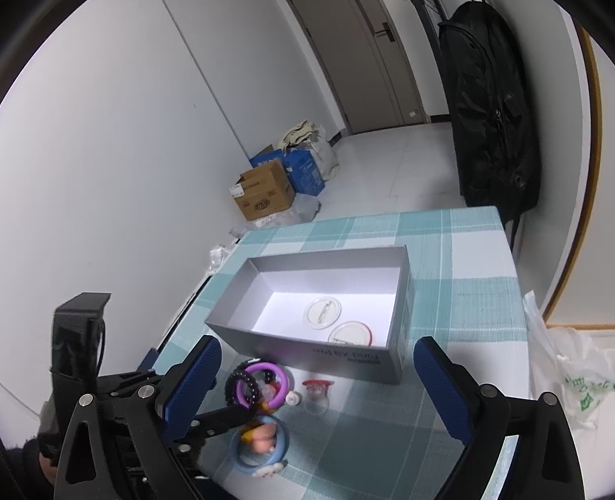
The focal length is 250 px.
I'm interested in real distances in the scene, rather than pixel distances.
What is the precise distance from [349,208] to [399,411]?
45.92 inches

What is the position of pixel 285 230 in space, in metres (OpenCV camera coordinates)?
(-0.038, -0.035, 0.437)

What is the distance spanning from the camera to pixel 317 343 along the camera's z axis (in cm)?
15.5

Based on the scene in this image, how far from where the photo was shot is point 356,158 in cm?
179.4

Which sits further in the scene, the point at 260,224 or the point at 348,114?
the point at 348,114

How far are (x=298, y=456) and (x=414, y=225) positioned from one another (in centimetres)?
29.3

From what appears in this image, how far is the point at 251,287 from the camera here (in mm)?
287

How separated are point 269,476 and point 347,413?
87 millimetres

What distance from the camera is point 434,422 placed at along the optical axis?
0.414 feet

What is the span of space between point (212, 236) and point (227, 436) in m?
1.127

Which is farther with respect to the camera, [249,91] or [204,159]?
[249,91]

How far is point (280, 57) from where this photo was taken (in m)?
1.607

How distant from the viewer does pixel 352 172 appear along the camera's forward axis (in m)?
1.611

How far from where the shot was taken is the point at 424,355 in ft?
0.296

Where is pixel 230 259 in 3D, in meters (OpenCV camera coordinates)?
(-0.139, 0.015, 0.436)

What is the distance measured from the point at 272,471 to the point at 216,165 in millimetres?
1324

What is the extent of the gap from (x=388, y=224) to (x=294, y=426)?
274 millimetres

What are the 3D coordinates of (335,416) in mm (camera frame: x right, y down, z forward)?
(21, 131, 163)

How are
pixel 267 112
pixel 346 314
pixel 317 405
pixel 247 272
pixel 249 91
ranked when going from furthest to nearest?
pixel 267 112 > pixel 249 91 > pixel 247 272 > pixel 346 314 > pixel 317 405

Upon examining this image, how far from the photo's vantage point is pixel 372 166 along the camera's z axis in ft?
5.128

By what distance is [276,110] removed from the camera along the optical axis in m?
1.598

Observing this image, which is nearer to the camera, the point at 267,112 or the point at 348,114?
the point at 267,112

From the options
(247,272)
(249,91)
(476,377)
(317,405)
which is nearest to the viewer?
(476,377)
